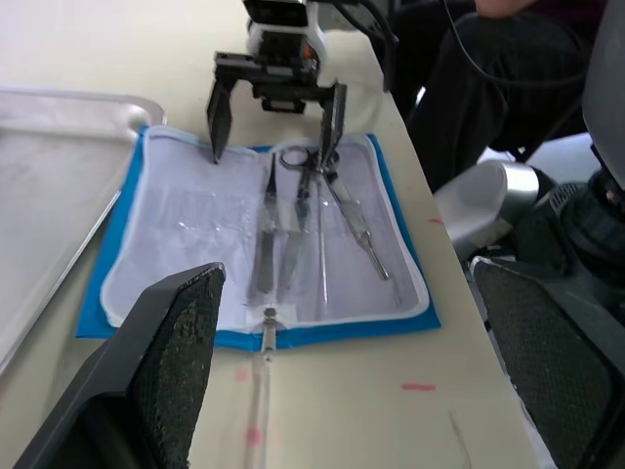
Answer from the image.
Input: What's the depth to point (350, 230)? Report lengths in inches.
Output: Around 9.8 in.
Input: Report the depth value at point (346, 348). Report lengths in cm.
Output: Around 19.8 cm.
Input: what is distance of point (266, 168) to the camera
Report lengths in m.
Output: I'd say 0.285 m.
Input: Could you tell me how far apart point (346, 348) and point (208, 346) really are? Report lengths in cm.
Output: Looks like 12.1 cm.
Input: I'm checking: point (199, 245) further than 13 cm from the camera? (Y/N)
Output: Y.
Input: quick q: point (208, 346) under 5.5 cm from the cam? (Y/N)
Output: N.
